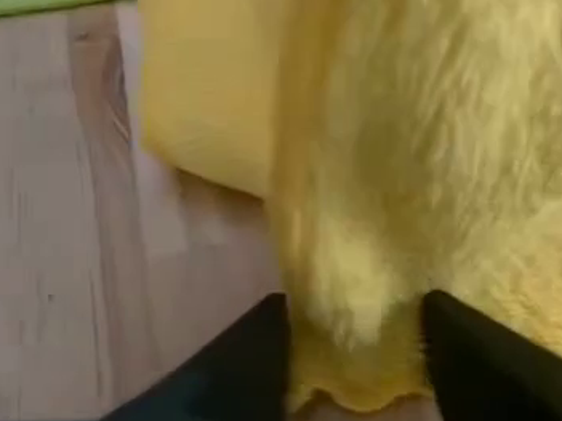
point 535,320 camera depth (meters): 0.103
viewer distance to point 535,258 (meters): 0.105
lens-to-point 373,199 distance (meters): 0.096
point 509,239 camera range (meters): 0.104
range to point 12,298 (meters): 0.103
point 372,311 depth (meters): 0.097
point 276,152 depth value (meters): 0.101
